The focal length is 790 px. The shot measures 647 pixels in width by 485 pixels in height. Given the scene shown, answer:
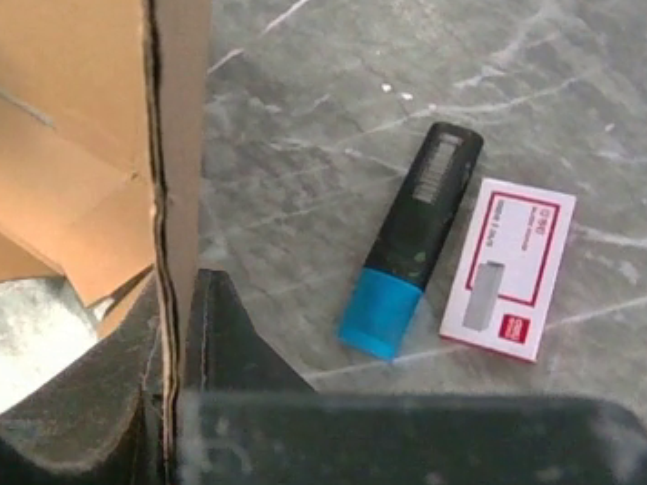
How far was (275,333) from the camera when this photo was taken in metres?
0.355

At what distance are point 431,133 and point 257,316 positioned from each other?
4.44 inches

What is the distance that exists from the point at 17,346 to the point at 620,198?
28.7 cm

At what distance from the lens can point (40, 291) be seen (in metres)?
0.391

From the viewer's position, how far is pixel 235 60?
40.2 centimetres

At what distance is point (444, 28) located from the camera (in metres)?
0.377

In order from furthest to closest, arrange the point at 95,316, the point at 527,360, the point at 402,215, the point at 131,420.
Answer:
the point at 95,316, the point at 402,215, the point at 527,360, the point at 131,420

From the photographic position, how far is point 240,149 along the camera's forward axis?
0.386 m

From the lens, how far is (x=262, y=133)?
385 millimetres

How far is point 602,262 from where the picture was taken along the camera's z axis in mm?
331

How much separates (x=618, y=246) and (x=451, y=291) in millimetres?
69

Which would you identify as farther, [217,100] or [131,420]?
[217,100]

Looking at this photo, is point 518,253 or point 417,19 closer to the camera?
point 518,253

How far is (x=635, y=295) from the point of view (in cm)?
32.4

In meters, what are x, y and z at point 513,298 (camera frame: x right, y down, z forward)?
(0.072, 0.021, 0.320)

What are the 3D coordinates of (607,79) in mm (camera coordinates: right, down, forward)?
(121, -71, 351)

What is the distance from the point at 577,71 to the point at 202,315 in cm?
28.6

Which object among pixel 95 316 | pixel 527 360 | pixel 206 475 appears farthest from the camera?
pixel 95 316

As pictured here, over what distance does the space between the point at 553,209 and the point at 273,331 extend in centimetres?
12.8

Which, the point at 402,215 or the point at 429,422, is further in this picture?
the point at 402,215

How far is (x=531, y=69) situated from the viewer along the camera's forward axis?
1.185 ft

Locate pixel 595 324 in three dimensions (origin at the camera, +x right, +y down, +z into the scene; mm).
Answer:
(104, 31, 325)

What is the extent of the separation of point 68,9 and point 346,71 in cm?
14.0
